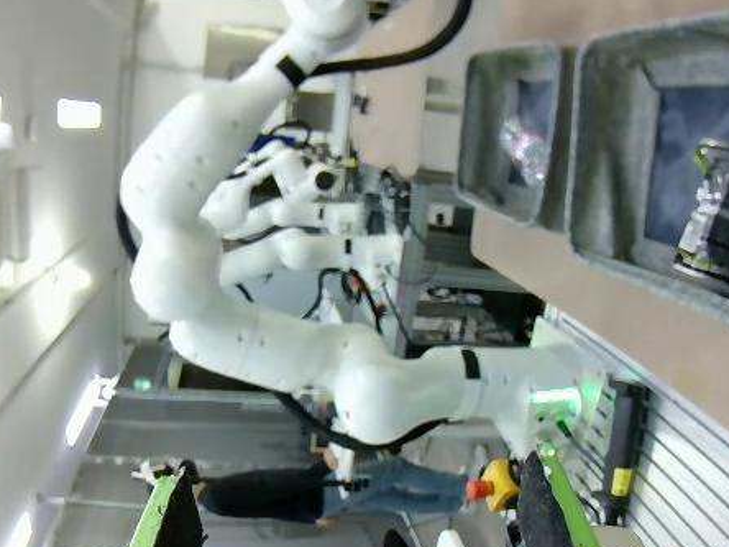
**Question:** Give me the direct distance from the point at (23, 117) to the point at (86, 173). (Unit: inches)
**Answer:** 48.9

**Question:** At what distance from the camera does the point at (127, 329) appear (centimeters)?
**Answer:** 571.2

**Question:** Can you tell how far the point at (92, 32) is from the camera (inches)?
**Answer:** 159.5

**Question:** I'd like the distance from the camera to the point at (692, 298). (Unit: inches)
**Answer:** 16.2

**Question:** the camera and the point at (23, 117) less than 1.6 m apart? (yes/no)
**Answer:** no

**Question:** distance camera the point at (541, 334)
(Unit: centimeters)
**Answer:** 105.3

